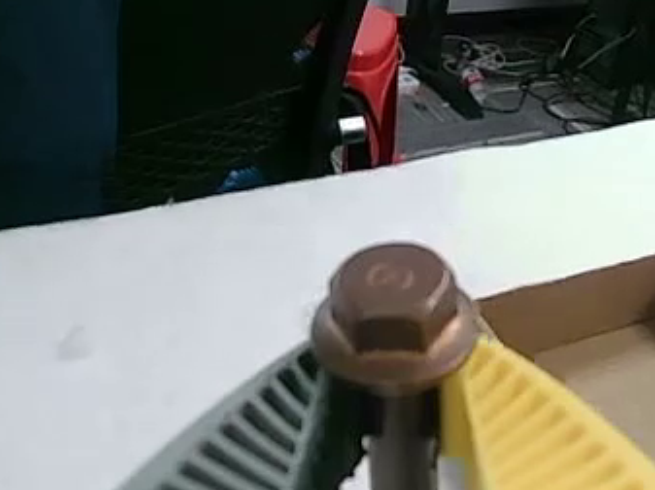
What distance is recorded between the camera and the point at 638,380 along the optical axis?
1.787ft

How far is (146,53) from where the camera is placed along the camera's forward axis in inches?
32.27

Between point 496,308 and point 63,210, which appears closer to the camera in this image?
point 496,308

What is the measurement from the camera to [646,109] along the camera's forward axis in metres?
2.454

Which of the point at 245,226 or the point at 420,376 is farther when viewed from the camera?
the point at 245,226

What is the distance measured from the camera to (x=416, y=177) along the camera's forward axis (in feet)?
2.382

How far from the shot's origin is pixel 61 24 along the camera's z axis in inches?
26.75

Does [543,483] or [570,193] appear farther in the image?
[570,193]

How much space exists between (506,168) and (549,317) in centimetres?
23.5

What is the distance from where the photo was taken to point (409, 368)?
0.113 metres

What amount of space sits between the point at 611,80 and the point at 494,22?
47.5 cm

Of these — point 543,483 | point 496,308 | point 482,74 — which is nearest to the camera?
point 543,483

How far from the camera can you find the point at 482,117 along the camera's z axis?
92.65 inches

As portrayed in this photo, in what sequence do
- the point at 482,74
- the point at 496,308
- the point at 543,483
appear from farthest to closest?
the point at 482,74
the point at 496,308
the point at 543,483

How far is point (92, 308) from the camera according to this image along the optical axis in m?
0.580

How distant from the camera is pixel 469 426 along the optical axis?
0.341 ft

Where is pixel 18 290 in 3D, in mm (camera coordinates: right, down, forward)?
(-193, 27, 593)

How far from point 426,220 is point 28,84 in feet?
1.048

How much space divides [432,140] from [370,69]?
544 mm

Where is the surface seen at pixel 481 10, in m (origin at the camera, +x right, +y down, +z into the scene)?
(0.498, -0.767, 2.791)

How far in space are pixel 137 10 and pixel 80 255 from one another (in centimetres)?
26.3

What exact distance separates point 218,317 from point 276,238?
87mm

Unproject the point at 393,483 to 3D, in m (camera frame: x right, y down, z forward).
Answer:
(0.010, 0.034, 0.129)
